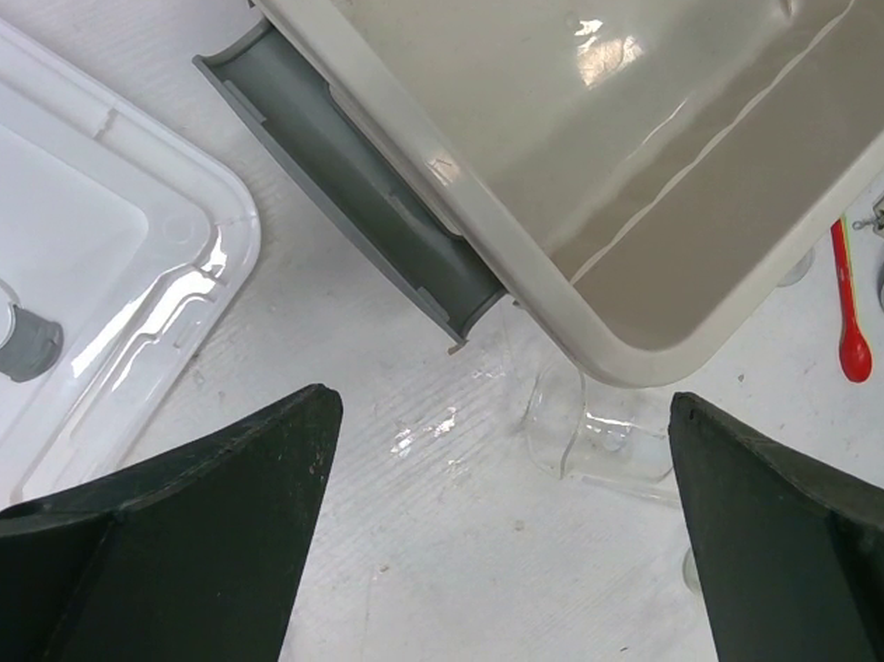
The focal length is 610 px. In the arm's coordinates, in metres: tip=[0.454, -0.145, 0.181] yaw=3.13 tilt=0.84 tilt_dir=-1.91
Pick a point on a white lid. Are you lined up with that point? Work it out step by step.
White lid: pixel (94, 220)
Going straight down, the gripper lands at: (400, 333)
Gap right in the picture ≈ -0.130 m
Gap up in the picture ≈ 0.052 m
Picture right, in the arm's axes = (cos(yaw), sin(yaw)) = (cos(3.13), sin(3.13)) = (-1.000, 0.012)
Picture up, in the arm's axes = (-sin(yaw), cos(yaw)) = (-0.012, -1.000)
Move = gap right × picture right + gap up × picture up = -0.130 × (-1.000, 0.012) + 0.052 × (-0.012, -1.000) = (0.129, -0.054) m
New position = tip + move = (0.454, -0.145) + (0.129, -0.054) = (0.583, -0.199) m
Distance to move = √(0.129² + (-0.054)²) = 0.140 m
Lined up (within 0.02 m)? 0.140 ≥ 0.02, so no
